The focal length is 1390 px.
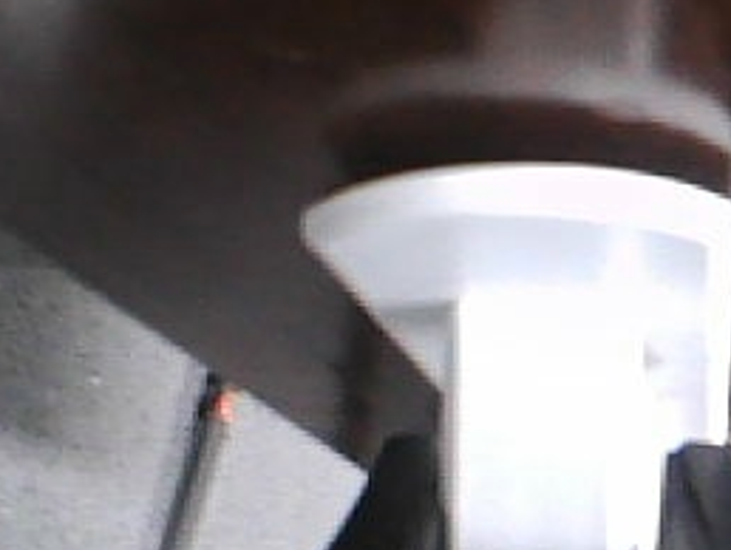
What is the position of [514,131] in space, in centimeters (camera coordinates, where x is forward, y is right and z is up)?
(9.9, 1.1, 1.0)

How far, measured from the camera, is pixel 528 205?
0.313 ft

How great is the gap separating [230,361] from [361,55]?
7.6cm

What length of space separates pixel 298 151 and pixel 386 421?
0.275 feet

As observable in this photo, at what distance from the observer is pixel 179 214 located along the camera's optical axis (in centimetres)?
12.0

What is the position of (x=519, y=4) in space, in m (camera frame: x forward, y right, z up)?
(0.083, 0.009, 0.016)

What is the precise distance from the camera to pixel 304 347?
0.510 feet

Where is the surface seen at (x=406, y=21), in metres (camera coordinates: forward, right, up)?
(0.086, 0.002, 0.016)

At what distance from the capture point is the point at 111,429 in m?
0.43

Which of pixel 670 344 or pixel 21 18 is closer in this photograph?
pixel 21 18

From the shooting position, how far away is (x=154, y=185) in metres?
0.12

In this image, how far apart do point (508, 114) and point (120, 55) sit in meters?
0.03

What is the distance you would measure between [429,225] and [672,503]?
0.085 feet

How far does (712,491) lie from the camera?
0.10 metres

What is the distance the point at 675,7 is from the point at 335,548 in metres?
0.04

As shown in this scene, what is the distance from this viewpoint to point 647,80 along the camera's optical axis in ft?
0.30

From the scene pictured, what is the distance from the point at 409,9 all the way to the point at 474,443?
0.03 meters

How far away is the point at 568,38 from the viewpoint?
86 mm

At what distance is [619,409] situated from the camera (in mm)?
102
